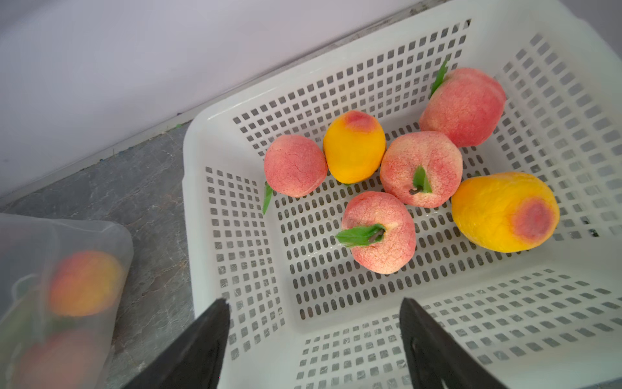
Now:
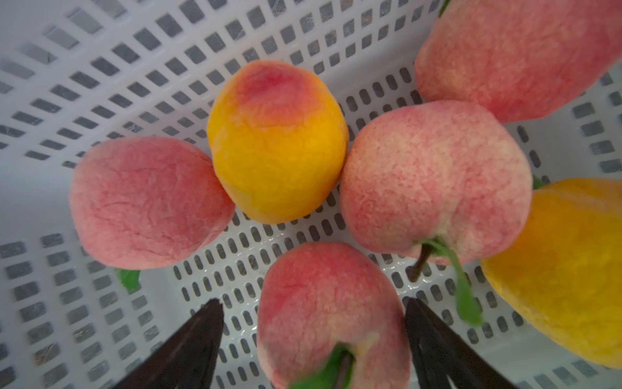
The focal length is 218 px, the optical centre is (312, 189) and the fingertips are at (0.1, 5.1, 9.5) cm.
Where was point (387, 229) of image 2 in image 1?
[401, 172]
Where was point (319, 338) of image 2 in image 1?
[371, 216]
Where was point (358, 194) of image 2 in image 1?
[390, 161]
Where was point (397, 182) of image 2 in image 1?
[406, 153]
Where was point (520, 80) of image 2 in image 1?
[458, 125]
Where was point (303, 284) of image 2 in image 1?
[366, 198]
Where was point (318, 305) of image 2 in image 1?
[372, 205]
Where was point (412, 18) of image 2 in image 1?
[419, 101]
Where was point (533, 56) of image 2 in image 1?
[460, 116]
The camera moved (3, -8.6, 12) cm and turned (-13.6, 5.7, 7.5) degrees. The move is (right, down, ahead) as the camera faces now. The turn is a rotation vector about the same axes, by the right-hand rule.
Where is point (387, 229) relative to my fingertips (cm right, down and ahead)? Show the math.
In image 1: (401, 172)
Lens distortion: small
Corrected for the turn = (401, 172) rotated by (13.6, -5.7, -7.5) degrees = (374, 109)
Disparity in y = 109 - 229 = -120 px
Pixels from centre = 109 - 189 = -80 px
Depth = (focal length × move down - pixels from centre × move ahead) / disparity = (218 × (-8.6) - (-80) × 12) / (-120) = (-1874.8 - (-960)) / (-120) = -914.8 / (-120) = 7.6 cm
Right of the camera = (x - centre x) × depth / focal length = (387 - 312) × 7.6 / 218 = 2.6 cm
Down from the camera = (y - centre y) × depth / focal length = (229 - 189) × 7.6 / 218 = 1.4 cm
Offset = (right, down, depth) - fingertips = (2.6, 1.4, 7.6) - (0.1, 5.1, 9.5) = (2.5, -3.7, -1.9) cm
Is that point where the fingertips would close? no
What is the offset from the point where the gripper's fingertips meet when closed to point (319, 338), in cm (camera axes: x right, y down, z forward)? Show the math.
In image 1: (371, 216)
Lens distortion: small
Corrected for the turn = (371, 216) rotated by (13.6, -5.7, -7.5) degrees = (348, 158)
Disparity in y = 158 - 338 = -180 px
Pixels from centre = 158 - 189 = -31 px
Depth = (focal length × move down - pixels from centre × move ahead) / disparity = (218 × (-8.6) - (-31) × 12) / (-180) = (-1874.8 - (-372)) / (-180) = -1502.8 / (-180) = 8.3 cm
Right of the camera ≈ 0.3 cm
Down from the camera ≈ 5.3 cm
Offset = (right, down, depth) - fingertips = (0.3, 5.3, 8.3) - (0.1, 5.1, 9.5) = (0.2, 0.2, -1.2) cm
Is that point where the fingertips would close? yes
